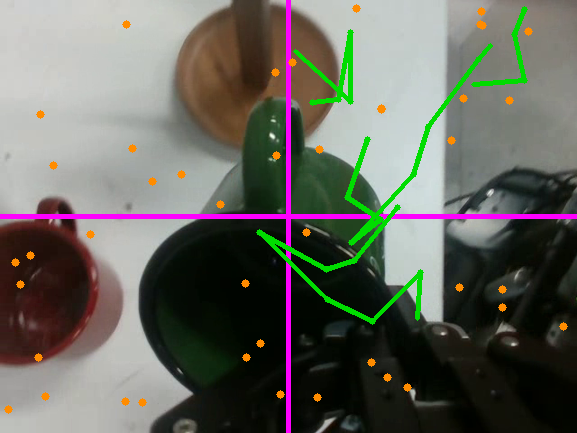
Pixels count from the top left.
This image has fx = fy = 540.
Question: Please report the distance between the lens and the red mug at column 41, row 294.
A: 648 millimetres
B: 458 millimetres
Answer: B

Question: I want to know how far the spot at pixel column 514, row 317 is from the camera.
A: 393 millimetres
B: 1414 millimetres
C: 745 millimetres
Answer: C

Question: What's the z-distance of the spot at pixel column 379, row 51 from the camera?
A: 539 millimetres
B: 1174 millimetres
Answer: A

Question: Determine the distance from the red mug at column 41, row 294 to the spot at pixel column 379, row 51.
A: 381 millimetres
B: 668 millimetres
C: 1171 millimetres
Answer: A

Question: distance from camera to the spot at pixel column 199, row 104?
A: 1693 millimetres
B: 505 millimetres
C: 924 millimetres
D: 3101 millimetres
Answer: B

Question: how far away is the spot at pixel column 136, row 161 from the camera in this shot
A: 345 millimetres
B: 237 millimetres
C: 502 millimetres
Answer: C

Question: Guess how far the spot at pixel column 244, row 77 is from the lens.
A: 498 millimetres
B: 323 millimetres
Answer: A

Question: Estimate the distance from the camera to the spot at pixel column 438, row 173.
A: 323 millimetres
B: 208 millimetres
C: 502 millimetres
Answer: C

